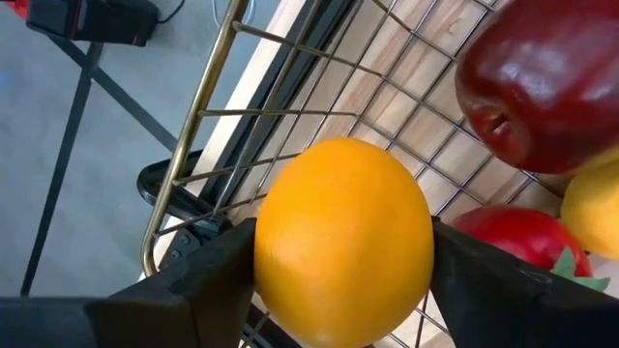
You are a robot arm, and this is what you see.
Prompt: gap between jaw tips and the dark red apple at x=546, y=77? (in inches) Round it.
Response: approximately 3 inches

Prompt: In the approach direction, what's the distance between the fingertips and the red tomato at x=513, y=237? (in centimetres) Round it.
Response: approximately 3 centimetres

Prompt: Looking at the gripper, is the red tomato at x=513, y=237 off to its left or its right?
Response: right

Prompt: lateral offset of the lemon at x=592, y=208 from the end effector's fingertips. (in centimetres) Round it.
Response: right: 12 centimetres

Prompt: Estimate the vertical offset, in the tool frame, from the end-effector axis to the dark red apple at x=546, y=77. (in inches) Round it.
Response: up: 2 inches

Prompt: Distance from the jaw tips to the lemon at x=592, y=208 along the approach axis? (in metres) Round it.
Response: approximately 0.03 metres

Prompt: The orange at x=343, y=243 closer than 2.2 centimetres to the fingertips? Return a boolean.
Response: false

